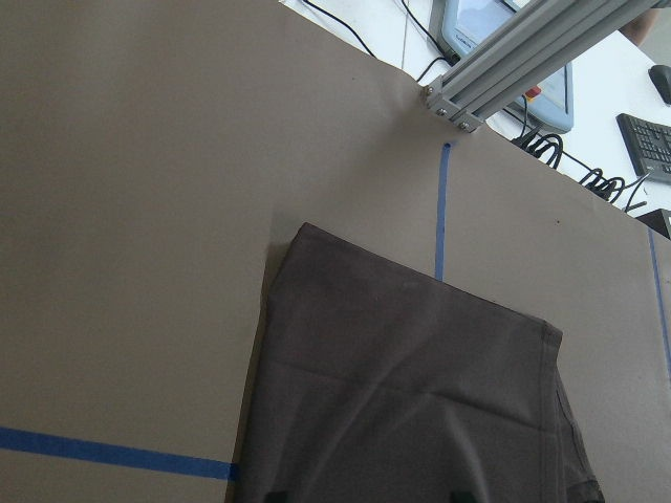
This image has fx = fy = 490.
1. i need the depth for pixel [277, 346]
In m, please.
approx. 0.348 m
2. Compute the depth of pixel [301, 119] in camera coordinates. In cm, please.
approx. 42.7 cm
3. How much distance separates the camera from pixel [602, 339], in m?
approx. 0.563 m
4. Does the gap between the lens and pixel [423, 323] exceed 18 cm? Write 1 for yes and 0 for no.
1
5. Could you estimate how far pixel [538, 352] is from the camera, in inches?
approx. 19.5 in
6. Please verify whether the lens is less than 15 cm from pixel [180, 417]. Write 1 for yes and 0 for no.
0
